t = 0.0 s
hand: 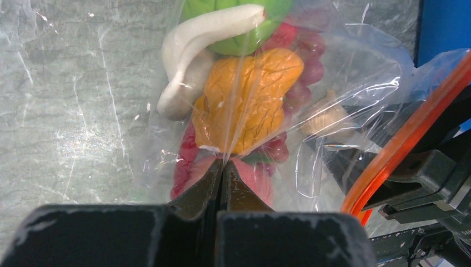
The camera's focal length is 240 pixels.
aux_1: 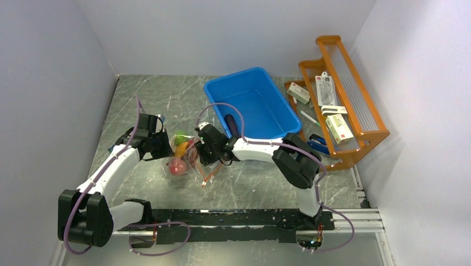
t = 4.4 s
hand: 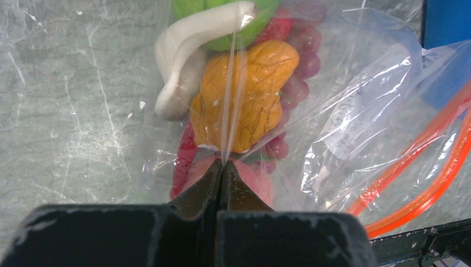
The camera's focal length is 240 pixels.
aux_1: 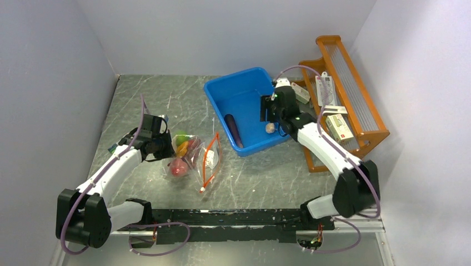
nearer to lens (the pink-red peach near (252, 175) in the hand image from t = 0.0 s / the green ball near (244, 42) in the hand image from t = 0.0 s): The green ball.
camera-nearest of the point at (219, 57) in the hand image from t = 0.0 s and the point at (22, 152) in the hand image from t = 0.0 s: The point at (219, 57) in the hand image from t = 0.0 s.
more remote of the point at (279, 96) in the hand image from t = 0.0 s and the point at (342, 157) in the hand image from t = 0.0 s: The point at (342, 157) in the hand image from t = 0.0 s.
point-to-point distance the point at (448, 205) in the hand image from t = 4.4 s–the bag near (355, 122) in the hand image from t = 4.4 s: 306 mm.
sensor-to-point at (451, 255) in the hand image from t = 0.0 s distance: 453 mm.
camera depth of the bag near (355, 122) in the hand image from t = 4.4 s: 256 mm.
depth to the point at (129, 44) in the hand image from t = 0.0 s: 171 mm.
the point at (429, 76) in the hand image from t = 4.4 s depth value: 254 mm.
